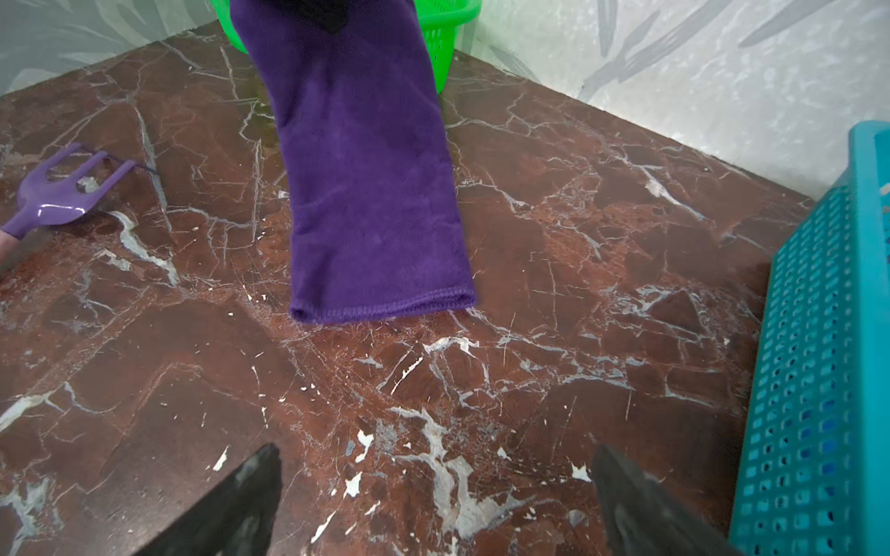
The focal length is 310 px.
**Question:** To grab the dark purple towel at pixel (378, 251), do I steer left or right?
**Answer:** Going by the photo, left.

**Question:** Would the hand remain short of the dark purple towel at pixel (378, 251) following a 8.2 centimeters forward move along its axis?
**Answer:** Yes

